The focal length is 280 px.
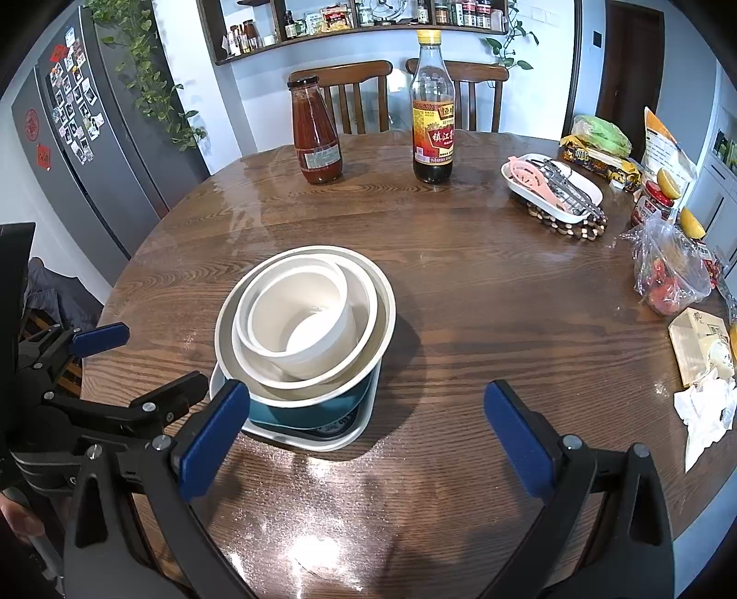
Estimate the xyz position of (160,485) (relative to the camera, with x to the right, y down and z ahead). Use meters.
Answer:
(-0.054, 0.048, 0.046)

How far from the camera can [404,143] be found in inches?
20.44

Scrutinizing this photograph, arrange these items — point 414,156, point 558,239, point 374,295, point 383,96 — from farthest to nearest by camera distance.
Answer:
point 383,96, point 414,156, point 558,239, point 374,295

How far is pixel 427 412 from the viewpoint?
0.215 metres

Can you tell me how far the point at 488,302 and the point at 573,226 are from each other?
0.199 meters

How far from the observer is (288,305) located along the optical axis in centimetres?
23.1

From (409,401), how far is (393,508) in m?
0.091

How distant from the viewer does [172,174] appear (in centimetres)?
100.5

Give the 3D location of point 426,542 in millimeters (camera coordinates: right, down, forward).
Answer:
(42, 178, 151)

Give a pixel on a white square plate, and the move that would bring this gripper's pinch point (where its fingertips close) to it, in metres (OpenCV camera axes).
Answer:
[341, 440], offset (-0.021, 0.061, 0.053)

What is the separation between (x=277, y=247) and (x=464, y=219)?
25.0 centimetres

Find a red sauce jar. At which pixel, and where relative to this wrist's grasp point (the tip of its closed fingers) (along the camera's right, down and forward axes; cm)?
(316, 134), offset (-8.3, -29.3, 24.5)

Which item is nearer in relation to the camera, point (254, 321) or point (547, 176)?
point (254, 321)

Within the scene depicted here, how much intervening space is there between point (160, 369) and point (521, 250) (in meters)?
0.461

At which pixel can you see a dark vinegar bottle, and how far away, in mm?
(433, 111), 309 mm

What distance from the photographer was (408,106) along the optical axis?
1.116 metres

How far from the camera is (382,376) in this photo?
0.239 meters

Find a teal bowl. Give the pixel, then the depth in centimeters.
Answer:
(304, 415), 18.1 centimeters

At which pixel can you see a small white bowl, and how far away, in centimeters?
(304, 318), 24.3 centimeters

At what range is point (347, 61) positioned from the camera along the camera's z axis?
95.8 centimetres

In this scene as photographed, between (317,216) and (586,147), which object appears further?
(586,147)

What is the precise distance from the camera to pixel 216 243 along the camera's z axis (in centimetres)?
38.6
